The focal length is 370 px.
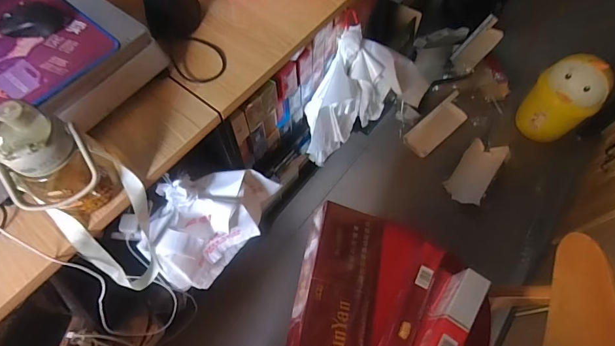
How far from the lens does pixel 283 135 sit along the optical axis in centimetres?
104.6

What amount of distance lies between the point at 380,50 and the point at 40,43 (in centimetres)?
77.4

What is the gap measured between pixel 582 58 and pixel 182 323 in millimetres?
1665

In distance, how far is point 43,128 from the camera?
18.29 inches

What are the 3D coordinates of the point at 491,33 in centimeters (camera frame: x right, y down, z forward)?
(88.2, -66.7, 174.1)

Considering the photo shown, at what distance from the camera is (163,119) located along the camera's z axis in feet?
2.189

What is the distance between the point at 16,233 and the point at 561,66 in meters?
1.748

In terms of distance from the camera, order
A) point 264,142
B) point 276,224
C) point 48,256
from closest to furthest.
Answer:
point 48,256
point 264,142
point 276,224

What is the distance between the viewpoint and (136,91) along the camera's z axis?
2.185 ft

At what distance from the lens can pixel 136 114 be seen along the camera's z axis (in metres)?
0.661

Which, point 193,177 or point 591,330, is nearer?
point 591,330

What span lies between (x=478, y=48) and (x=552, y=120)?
19.28 inches

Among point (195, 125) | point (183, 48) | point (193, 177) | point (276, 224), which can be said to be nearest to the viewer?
point (195, 125)

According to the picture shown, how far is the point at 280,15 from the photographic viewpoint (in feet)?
2.626

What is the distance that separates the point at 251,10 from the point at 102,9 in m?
0.293

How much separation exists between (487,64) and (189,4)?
1483 millimetres

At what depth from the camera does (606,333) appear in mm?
543

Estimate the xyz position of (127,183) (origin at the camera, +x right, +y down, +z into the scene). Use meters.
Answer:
(-0.284, 0.016, 0.599)

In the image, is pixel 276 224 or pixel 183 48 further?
pixel 276 224

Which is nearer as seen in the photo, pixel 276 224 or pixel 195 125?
pixel 195 125

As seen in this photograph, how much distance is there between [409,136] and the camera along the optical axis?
1.624 metres

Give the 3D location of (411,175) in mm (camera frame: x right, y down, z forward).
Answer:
(450, 9, 1595)

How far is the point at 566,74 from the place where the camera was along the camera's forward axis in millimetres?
1403
